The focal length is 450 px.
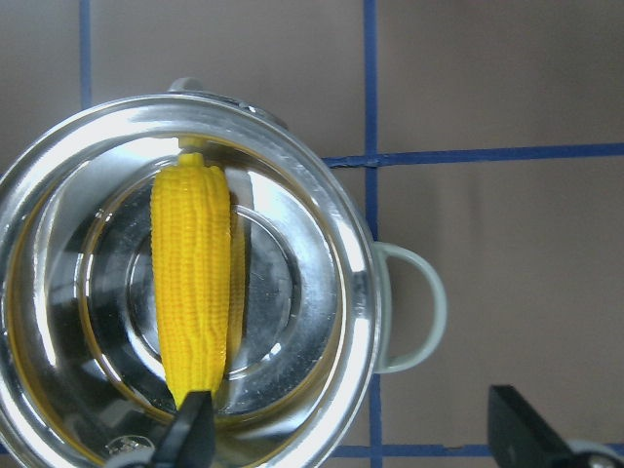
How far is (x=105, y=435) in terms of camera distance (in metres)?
0.286

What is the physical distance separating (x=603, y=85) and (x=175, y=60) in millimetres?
347

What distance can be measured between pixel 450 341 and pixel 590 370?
11.1cm

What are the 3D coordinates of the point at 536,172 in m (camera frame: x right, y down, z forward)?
(0.177, -0.050, 0.359)

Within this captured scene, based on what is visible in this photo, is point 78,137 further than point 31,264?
No

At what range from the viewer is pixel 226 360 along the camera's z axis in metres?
0.332

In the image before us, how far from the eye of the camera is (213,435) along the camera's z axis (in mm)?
147

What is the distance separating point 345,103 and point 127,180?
7.08 inches

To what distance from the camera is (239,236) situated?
331mm

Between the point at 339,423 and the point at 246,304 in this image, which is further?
the point at 246,304

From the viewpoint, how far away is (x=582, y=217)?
1.168ft

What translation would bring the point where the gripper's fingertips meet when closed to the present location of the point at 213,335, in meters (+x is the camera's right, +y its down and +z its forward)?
(-0.078, 0.008, 0.136)

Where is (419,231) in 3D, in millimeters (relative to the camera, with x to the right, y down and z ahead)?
(86, -3, 367)

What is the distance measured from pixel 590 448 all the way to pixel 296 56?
15.46 inches

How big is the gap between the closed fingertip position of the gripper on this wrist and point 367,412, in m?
0.231

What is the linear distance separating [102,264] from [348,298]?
0.197m

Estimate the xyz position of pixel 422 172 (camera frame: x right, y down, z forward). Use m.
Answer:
(0.088, -0.051, 0.366)

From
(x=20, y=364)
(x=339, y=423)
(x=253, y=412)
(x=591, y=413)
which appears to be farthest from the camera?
(x=591, y=413)

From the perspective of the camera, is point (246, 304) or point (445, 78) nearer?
point (246, 304)

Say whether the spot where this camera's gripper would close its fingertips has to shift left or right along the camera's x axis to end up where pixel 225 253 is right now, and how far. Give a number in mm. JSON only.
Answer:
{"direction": "left", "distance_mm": 71}

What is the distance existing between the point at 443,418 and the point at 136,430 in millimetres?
234

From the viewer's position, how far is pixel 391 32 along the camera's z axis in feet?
1.205

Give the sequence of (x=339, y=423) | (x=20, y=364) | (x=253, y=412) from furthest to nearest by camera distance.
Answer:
(x=253, y=412), (x=20, y=364), (x=339, y=423)

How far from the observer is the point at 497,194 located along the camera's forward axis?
36.2 cm

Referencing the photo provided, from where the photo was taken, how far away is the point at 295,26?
373 mm

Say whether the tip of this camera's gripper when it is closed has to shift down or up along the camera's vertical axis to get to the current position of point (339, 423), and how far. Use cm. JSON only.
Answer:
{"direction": "down", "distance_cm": 4.4}

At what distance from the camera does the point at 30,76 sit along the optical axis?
39.5 centimetres
